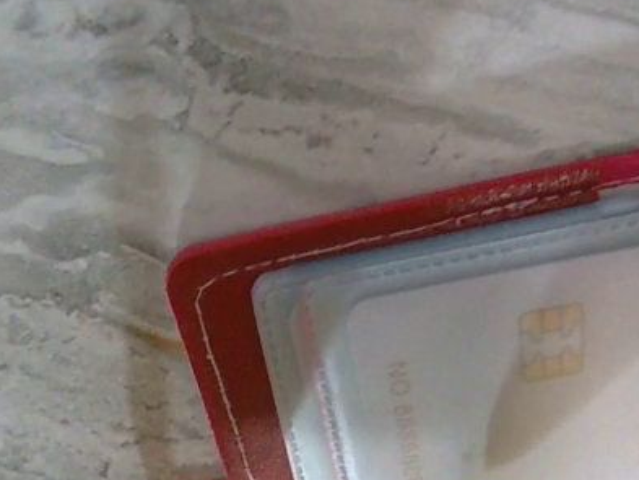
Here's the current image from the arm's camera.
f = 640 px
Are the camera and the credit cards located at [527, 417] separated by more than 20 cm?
No
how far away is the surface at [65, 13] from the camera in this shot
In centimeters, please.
About 7.2 cm
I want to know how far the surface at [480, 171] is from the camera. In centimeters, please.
About 8.4 cm
